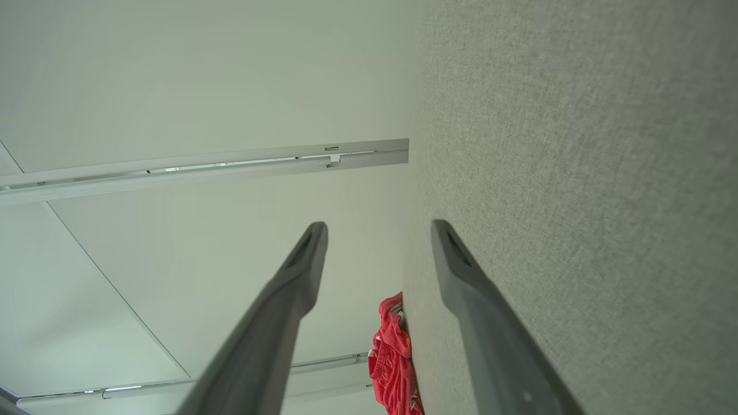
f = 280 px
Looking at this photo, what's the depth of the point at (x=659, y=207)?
The depth is 98 mm.
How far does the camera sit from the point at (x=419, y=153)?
The depth is 357 mm.
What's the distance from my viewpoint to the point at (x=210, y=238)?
Close to 869 mm.
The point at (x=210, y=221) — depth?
834 mm from the camera.
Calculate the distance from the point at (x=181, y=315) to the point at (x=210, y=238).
It comes to 407 mm.
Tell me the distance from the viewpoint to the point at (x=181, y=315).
1038 mm or so.
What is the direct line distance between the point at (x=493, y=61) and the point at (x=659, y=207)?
About 126 mm, straight-line.
